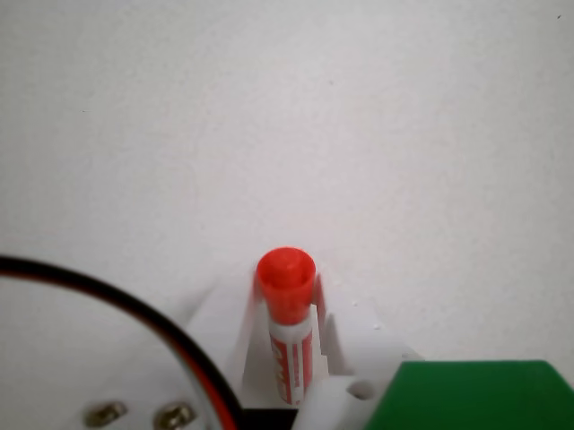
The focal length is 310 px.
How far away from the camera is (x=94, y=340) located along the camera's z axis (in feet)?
0.629

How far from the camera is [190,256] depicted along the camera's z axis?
184 mm

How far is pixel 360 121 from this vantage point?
173mm

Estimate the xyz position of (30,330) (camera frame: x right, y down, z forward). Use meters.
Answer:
(-0.158, 0.069, 0.191)

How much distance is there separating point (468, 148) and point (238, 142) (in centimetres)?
12.8

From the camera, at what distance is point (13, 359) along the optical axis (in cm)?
19.4

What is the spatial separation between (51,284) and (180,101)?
0.440 ft

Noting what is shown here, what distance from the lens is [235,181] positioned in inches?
7.02

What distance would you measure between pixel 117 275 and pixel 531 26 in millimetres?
272

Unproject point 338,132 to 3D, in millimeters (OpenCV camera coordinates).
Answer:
(30, -49, 174)

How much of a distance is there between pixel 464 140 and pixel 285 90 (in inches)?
4.03

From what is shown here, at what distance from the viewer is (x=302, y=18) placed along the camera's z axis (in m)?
0.167

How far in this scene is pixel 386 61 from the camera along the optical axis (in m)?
0.169

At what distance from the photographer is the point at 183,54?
0.171 m
